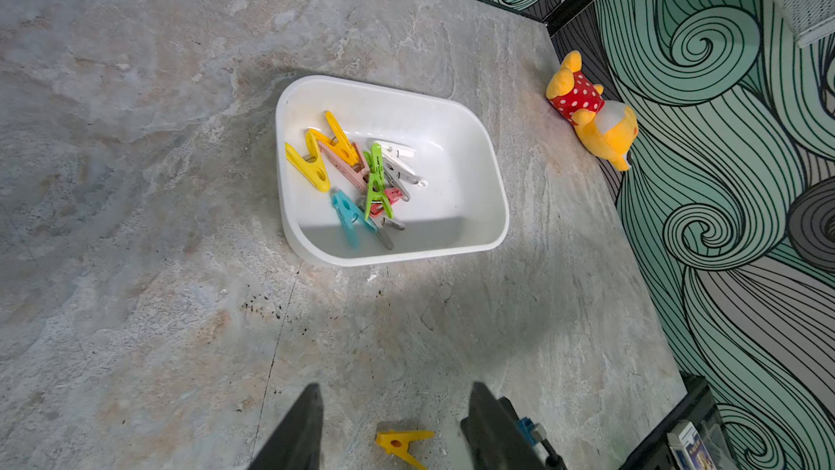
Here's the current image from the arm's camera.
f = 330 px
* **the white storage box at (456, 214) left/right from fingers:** Right: 3 in.
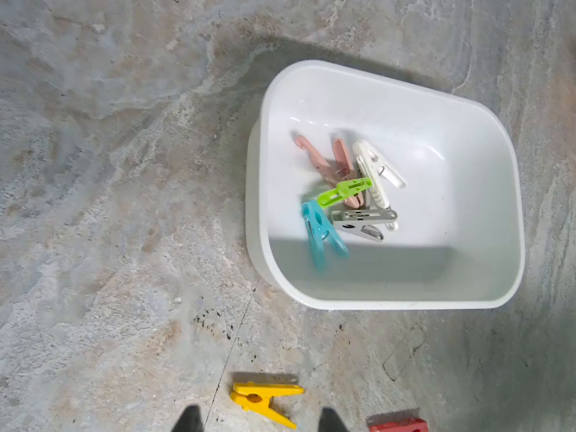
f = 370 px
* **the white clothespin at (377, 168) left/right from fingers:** Right: 4 in.
